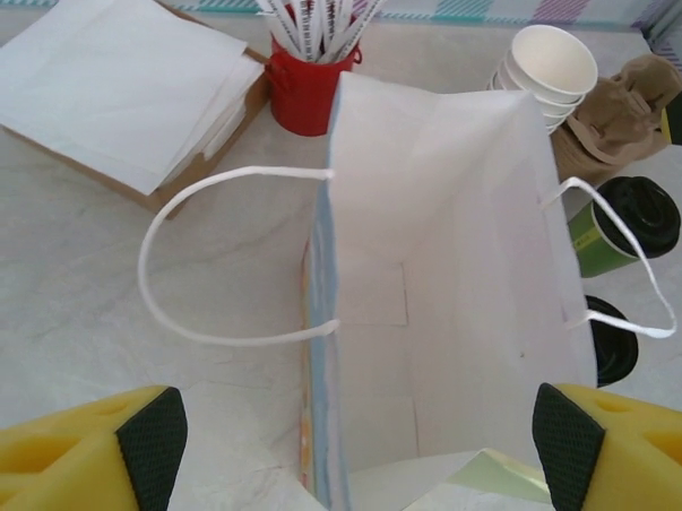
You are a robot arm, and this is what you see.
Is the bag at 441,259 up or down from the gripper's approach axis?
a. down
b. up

a. down

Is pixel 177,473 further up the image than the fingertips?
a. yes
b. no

b. no

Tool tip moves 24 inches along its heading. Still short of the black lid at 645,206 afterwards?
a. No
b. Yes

a. No

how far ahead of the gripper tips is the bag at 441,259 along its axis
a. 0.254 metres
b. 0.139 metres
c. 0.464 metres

a. 0.254 metres

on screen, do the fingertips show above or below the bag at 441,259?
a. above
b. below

b. below

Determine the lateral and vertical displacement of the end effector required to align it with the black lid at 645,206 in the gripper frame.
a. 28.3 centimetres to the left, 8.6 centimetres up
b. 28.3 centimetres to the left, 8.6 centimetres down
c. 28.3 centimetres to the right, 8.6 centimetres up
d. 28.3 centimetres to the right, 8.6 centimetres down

d. 28.3 centimetres to the right, 8.6 centimetres down

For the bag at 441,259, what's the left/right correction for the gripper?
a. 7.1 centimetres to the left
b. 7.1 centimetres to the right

b. 7.1 centimetres to the right

